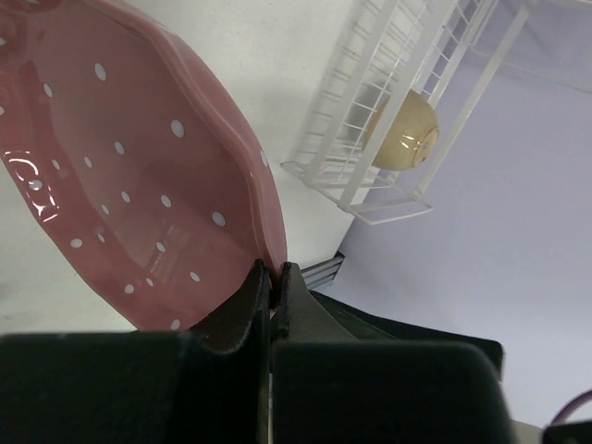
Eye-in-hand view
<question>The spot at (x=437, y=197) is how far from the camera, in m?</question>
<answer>0.709 m</answer>
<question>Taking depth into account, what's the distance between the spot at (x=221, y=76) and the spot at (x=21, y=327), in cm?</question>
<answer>27.6 cm</answer>
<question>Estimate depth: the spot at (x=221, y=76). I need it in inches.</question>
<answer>12.3 in</answer>
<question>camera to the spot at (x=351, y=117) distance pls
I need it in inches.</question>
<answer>20.2 in</answer>
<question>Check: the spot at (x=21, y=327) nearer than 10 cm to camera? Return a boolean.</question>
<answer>false</answer>
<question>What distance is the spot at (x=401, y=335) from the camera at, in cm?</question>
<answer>22.7 cm</answer>
